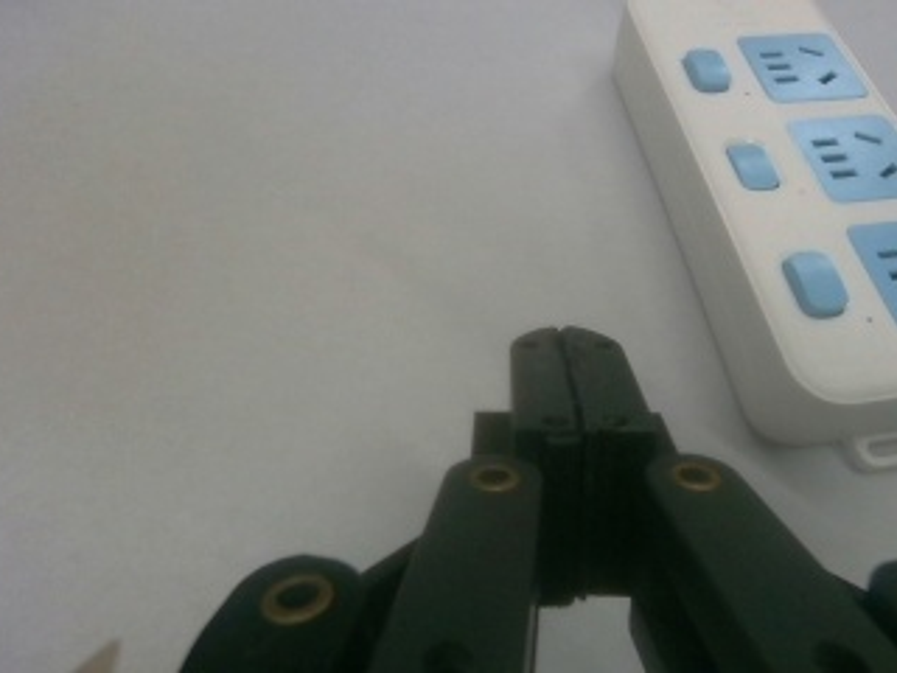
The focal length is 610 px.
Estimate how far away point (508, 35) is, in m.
0.246
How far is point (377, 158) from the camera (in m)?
0.208
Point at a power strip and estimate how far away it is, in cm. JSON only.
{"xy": [881, 335], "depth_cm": 14.6}
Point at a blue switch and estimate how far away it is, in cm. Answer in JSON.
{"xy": [811, 273], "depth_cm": 15.1}
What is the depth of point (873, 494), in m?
0.158
